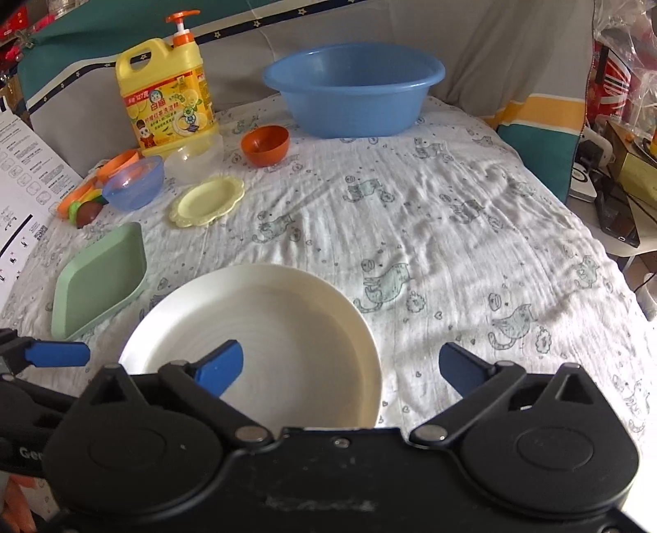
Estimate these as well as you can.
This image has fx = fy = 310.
1. Let me know the depth of pixel (272, 335).
18.4 centimetres
2. For this photo, is pixel (240, 307) or pixel (199, 149) closer to the camera?
pixel (240, 307)
3. Of pixel (482, 136) and pixel (137, 344), is the latter farther from the camera?
no
4. So how far away from us is pixel (293, 178) in this picture?
34.9 centimetres
